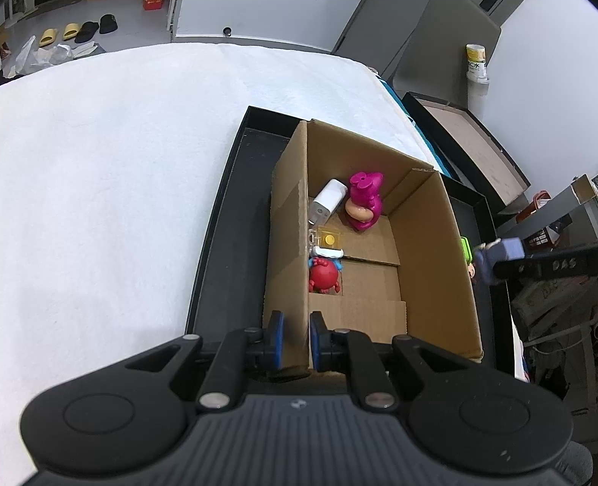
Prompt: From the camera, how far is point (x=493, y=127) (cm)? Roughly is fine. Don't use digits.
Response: seventy-seven centimetres

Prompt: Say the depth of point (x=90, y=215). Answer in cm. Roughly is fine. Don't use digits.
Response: twenty-three centimetres

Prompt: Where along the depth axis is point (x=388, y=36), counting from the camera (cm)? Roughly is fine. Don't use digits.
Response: one hundred seven centimetres

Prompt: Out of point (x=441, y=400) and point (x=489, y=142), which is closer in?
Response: point (x=441, y=400)

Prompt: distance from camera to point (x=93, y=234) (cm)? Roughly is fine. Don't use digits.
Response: twenty-two centimetres

